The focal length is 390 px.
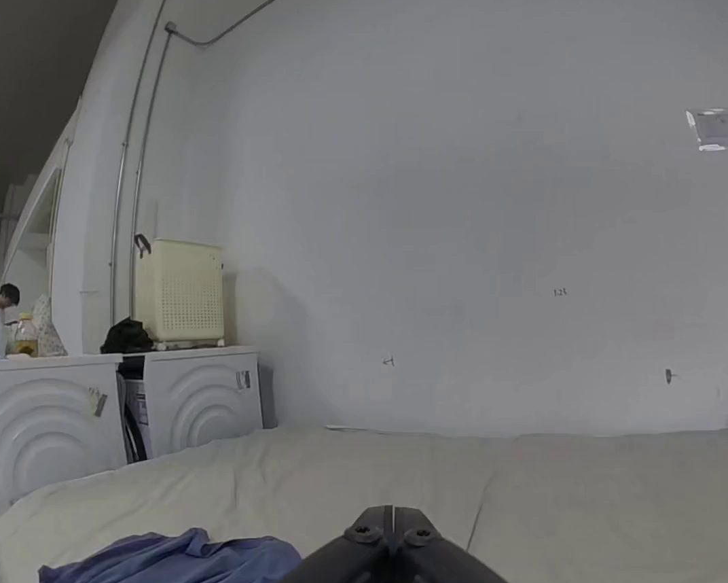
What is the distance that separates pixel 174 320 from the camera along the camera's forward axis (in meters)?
1.573

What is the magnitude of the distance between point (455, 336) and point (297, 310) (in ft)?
2.429

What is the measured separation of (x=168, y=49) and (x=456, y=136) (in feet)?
7.667

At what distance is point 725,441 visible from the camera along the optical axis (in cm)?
64.7

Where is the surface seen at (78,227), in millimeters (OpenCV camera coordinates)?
(-1676, -427, 1876)

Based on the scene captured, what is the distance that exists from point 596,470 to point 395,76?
164.2 cm

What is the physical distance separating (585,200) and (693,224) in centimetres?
37.0

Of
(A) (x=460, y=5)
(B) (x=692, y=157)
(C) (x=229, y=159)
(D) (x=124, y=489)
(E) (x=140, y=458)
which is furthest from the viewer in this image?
(C) (x=229, y=159)

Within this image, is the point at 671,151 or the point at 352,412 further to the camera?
the point at 352,412

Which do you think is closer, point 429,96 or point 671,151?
point 671,151

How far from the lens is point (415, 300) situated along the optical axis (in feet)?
4.608

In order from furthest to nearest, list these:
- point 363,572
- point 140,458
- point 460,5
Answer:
point 460,5 → point 140,458 → point 363,572

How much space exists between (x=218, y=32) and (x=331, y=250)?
89.09 inches

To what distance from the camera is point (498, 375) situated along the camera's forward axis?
3.964 ft

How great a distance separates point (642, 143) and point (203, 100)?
2615 mm

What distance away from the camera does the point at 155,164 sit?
2.203m

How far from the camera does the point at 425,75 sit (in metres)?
1.470

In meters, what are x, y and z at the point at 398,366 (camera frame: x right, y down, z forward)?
(0.127, 0.279, 1.413)

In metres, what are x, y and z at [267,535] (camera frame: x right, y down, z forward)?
(-0.169, 0.402, 0.548)

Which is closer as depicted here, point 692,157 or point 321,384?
point 692,157

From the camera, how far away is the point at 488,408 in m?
1.211

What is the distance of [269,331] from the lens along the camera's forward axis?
1.803 metres

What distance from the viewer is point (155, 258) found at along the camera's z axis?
1550 mm
